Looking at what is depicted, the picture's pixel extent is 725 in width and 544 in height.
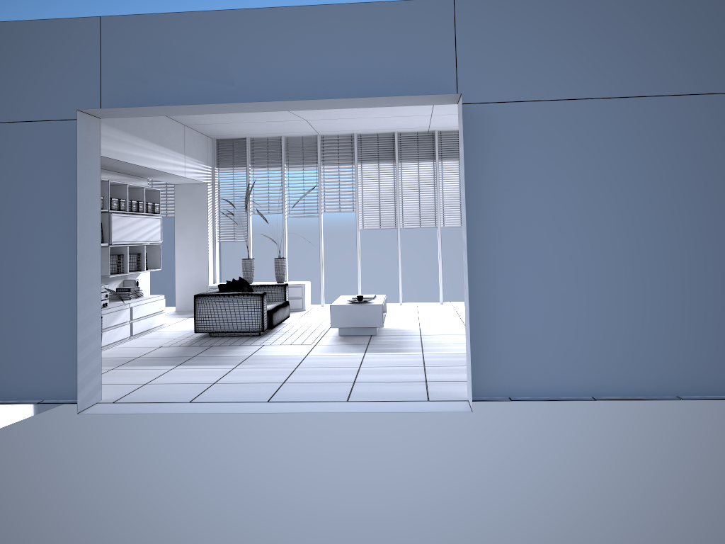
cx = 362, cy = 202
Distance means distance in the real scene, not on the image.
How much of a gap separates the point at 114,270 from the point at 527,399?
5.86 m

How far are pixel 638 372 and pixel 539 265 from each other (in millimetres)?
1048

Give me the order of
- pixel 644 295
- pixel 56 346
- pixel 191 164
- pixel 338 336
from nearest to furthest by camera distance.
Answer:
1. pixel 644 295
2. pixel 56 346
3. pixel 338 336
4. pixel 191 164

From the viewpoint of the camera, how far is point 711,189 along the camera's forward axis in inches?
182

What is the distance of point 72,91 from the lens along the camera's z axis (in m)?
5.02

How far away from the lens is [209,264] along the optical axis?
10920 millimetres

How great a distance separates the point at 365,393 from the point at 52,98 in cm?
344

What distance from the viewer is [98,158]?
4931mm

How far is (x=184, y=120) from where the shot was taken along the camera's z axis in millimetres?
9495

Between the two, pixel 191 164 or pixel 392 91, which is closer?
pixel 392 91

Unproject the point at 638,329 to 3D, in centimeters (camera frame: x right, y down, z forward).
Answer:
(204, 94, 461)

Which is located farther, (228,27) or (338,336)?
(338,336)

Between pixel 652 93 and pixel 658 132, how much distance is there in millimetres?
297

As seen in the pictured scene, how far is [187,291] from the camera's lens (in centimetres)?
1090

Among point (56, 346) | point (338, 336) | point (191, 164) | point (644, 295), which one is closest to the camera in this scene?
point (644, 295)

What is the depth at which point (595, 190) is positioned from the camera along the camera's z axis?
468 centimetres

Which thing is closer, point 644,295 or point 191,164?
point 644,295

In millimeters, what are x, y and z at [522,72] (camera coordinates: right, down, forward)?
(1225, -992, 4766)

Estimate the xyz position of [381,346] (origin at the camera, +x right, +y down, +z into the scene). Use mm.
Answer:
(208, 1594, 6905)

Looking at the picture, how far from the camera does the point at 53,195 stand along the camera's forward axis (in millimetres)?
4991

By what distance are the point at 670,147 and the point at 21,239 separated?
508 cm

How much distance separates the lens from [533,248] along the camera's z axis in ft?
15.4

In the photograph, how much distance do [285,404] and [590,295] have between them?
2407mm
